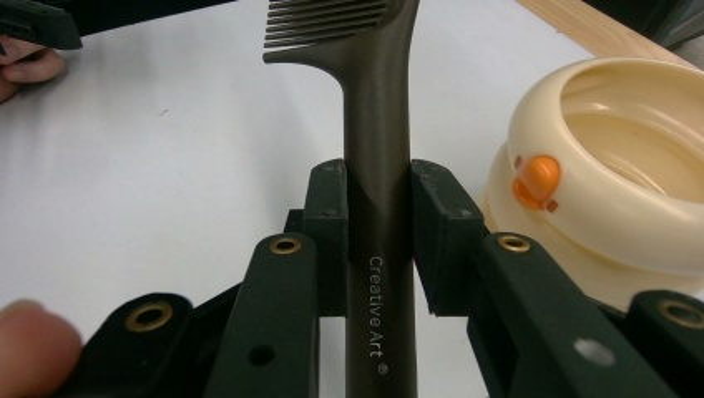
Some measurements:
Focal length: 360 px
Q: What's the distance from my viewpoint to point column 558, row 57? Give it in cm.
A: 32.5 cm
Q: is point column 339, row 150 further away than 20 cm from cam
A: yes
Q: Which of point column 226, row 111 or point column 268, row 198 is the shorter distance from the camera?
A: point column 268, row 198
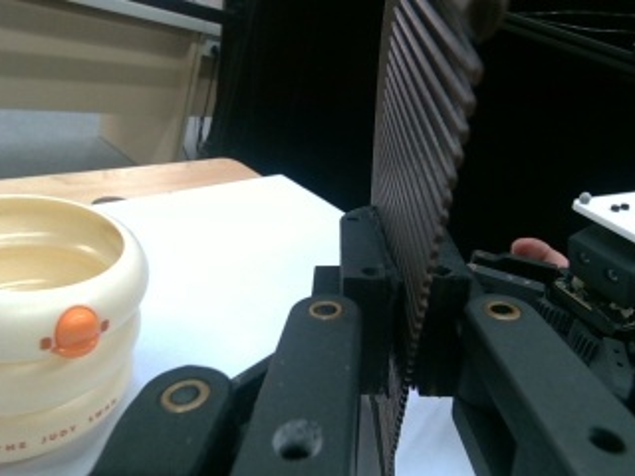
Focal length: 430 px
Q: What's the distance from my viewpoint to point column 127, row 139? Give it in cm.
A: 206.0 cm
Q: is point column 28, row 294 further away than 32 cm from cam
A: no
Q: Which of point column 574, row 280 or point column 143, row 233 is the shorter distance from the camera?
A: point column 574, row 280
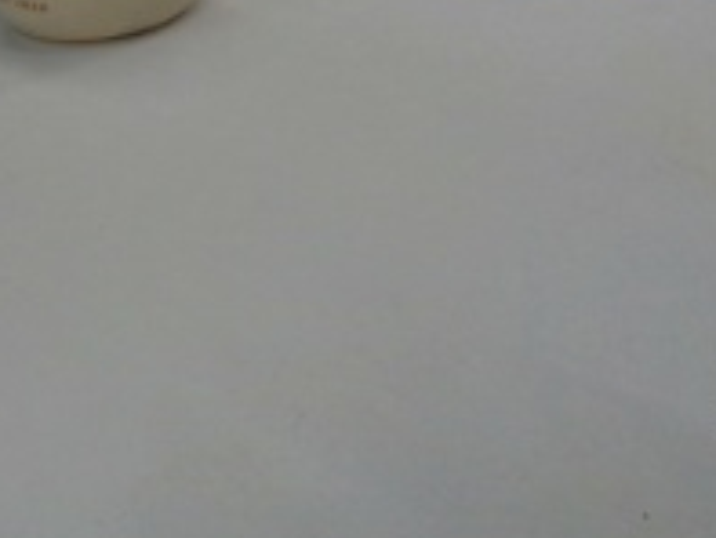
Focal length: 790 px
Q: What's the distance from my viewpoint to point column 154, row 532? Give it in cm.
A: 15.6 cm
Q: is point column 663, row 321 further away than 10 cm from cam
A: yes
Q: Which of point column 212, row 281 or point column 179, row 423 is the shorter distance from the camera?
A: point column 179, row 423
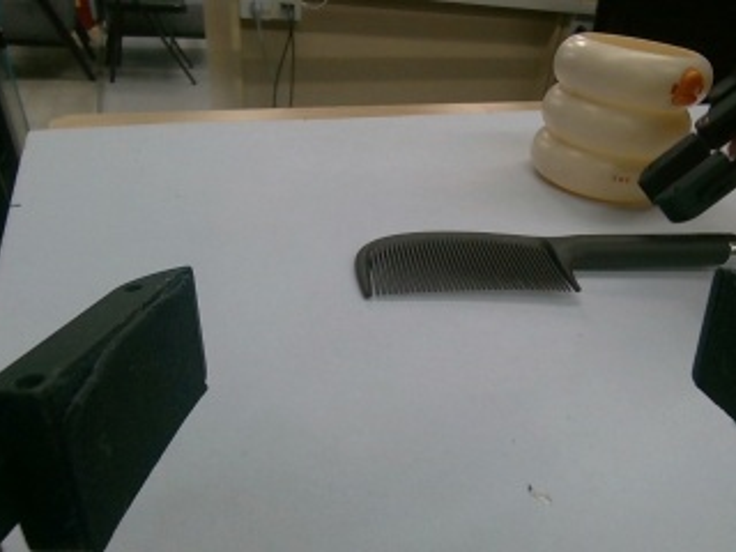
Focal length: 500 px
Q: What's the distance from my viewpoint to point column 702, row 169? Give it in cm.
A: 25.4 cm
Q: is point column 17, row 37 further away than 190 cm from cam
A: yes
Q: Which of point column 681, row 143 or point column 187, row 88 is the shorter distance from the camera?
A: point column 681, row 143
